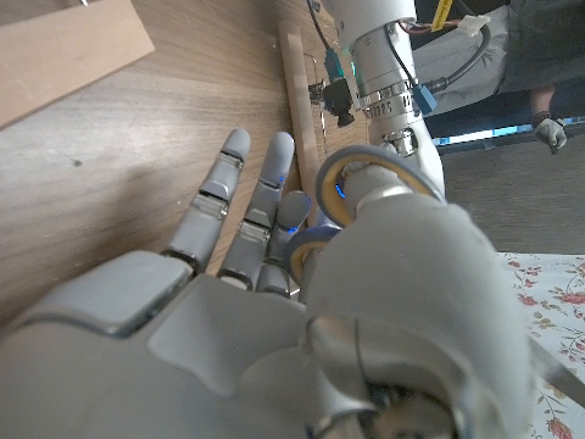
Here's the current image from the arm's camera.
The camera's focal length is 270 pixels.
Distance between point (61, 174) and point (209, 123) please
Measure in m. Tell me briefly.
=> Best guess: 0.108 m.
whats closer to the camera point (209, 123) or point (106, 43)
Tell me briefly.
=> Point (106, 43) is closest.
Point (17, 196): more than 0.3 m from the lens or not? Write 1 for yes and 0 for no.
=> 0
